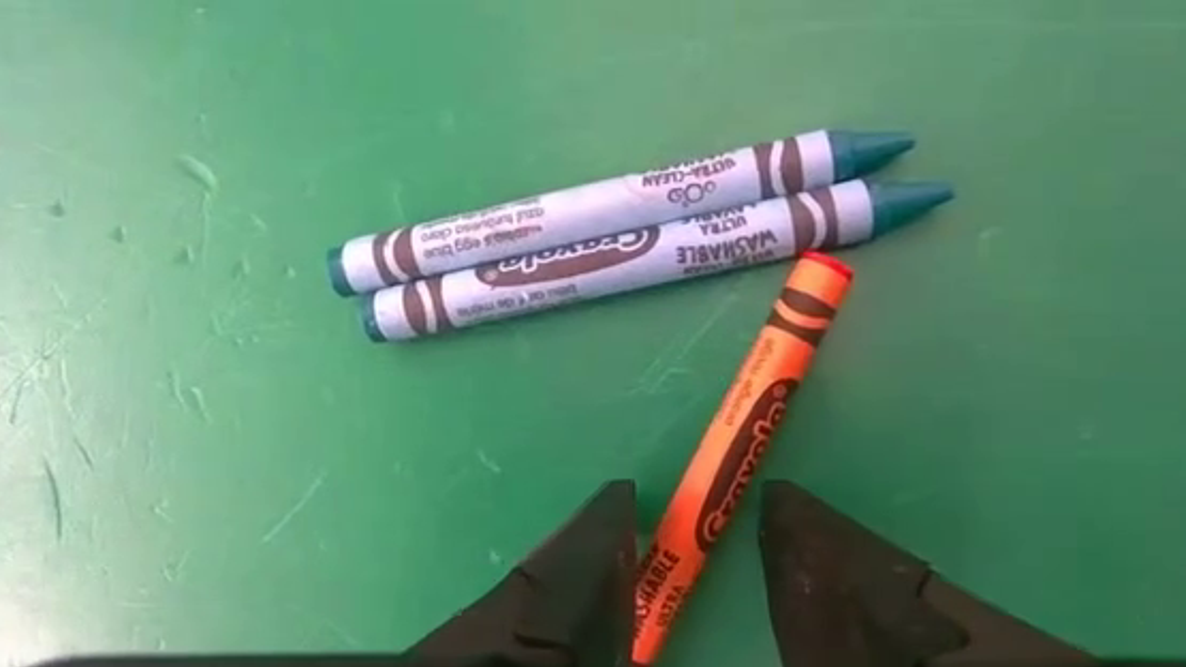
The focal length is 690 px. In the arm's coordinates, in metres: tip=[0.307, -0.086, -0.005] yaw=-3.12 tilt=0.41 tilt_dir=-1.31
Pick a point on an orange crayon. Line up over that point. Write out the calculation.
Orange crayon: pixel (729, 454)
Going straight down, the gripper lands at: (702, 512)
Gap right in the image ≈ 0.004 m
Gap up in the image ≈ 0.010 m
Image right, in the arm's axes = (cos(yaw), sin(yaw)) = (cos(-3.12), sin(-3.12)) = (-1.000, -0.022)
Image up, in the arm's axes = (-sin(yaw), cos(yaw)) = (0.022, -1.000)
Move = gap right * image right + gap up * image up = 0.004 * (-1.000, -0.022) + 0.010 * (0.022, -1.000) = (-0.004, -0.010) m
New position = tip + move = (0.307, -0.086) + (-0.004, -0.010) = (0.303, -0.096) m
Distance to move = sqrt((-0.004)^2 + (-0.010)^2) = 0.011 m
Lined up before moving (within 0.02 m)? 0.011 < 0.02, so yes
